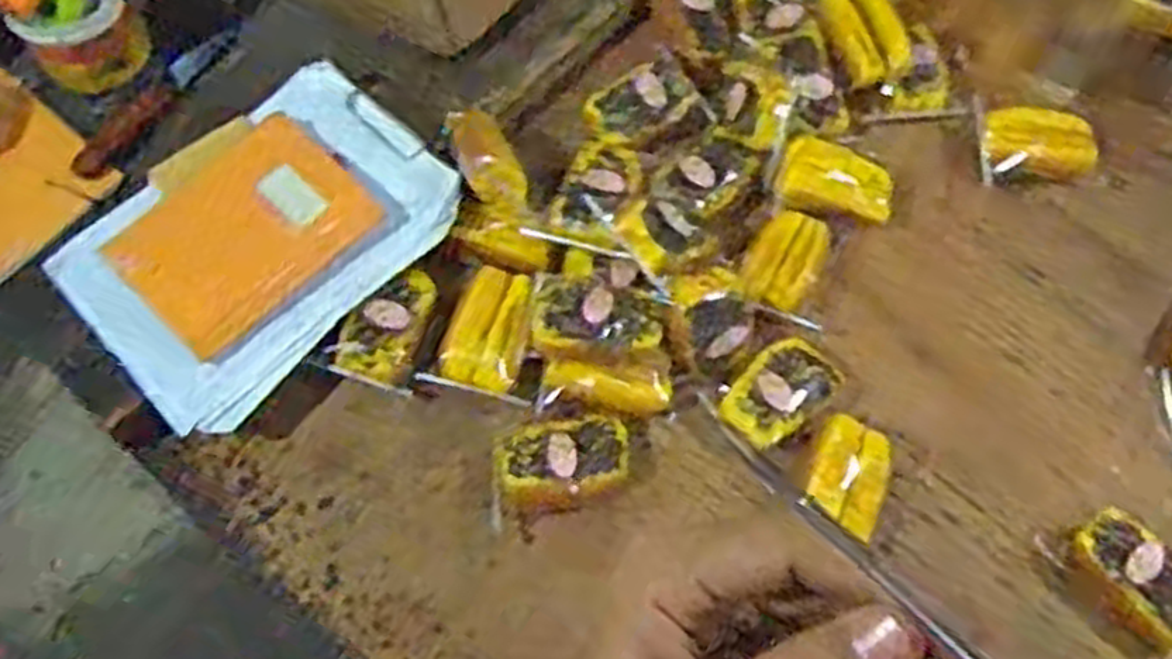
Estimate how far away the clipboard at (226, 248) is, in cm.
94.9
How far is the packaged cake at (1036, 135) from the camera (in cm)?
108.2
